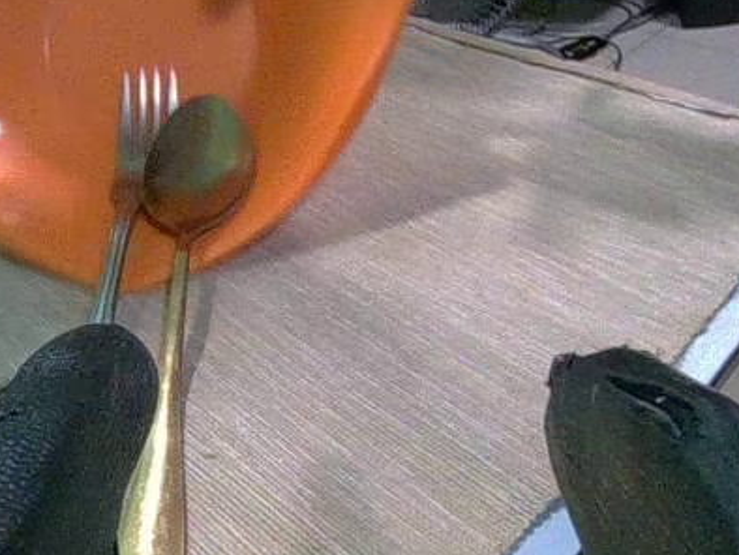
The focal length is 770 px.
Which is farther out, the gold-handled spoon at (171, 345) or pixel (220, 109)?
pixel (220, 109)
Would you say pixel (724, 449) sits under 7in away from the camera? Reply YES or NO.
YES
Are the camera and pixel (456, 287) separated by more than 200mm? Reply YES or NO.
YES
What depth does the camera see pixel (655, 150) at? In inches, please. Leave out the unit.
12.6
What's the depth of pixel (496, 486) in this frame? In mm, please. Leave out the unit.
215
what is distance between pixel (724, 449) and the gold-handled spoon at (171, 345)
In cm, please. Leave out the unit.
18.9
